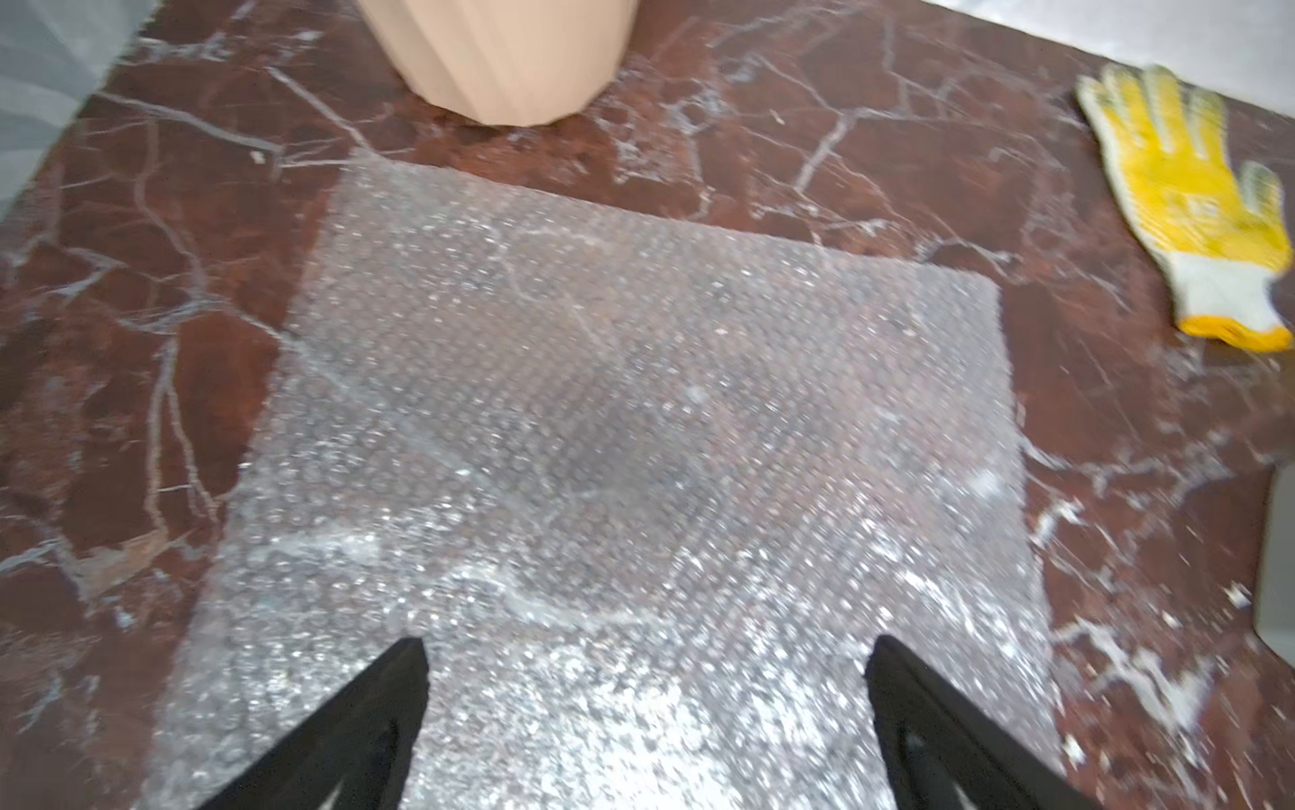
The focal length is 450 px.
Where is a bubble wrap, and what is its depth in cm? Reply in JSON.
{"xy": [636, 453], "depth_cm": 23.9}
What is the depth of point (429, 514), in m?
0.22
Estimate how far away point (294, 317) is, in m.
0.24
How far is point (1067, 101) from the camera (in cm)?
35.9
